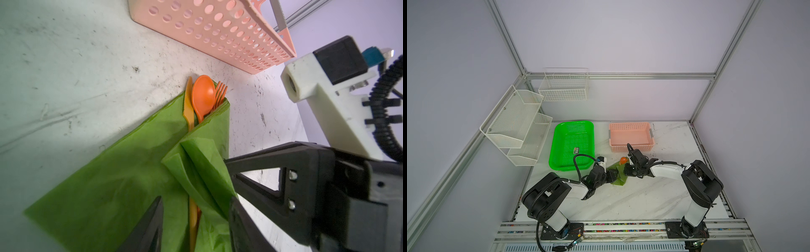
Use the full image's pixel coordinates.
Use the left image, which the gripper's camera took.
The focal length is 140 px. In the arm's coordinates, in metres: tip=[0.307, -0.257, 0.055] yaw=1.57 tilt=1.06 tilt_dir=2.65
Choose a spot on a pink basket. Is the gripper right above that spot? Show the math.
Pink basket: pixel (217, 28)
Spot straight below the gripper: (170, 203)
Offset right in the picture ≈ 0.021 m
Offset up in the picture ≈ 0.172 m
Picture right, in the arm's axes = (cos(yaw), sin(yaw)) = (cos(1.57), sin(1.57)) = (0.001, 1.000)
Picture up, in the arm's axes = (-sin(yaw), cos(yaw)) = (-1.000, 0.001)
Move = offset right × picture right + offset up × picture up = 0.021 × (0.001, 1.000) + 0.172 × (-1.000, 0.001) = (-0.172, 0.021) m
Goal = tip + move = (0.307, -0.257) + (-0.172, 0.021) = (0.135, -0.236) m
Length of the move = √((-0.172)² + 0.021²) = 0.173 m
Lined up (within 0.02 m)? 0.173 ≥ 0.02, so no
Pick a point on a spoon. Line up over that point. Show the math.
Spoon: pixel (203, 95)
Spot straight below the gripper: (170, 203)
Offset right in the picture ≈ 0.027 m
Offset up in the picture ≈ 0.105 m
Picture right, in the arm's axes = (cos(yaw), sin(yaw)) = (cos(1.57), sin(1.57)) = (0.001, 1.000)
Picture up, in the arm's axes = (-sin(yaw), cos(yaw)) = (-1.000, 0.001)
Move = offset right × picture right + offset up × picture up = 0.027 × (0.001, 1.000) + 0.105 × (-1.000, 0.001) = (-0.105, 0.027) m
Goal = tip + move = (0.307, -0.257) + (-0.105, 0.027) = (0.202, -0.230) m
Length of the move = √((-0.105)² + 0.027²) = 0.108 m
Already lined up (within 0.02 m)? 0.108 ≥ 0.02, so no
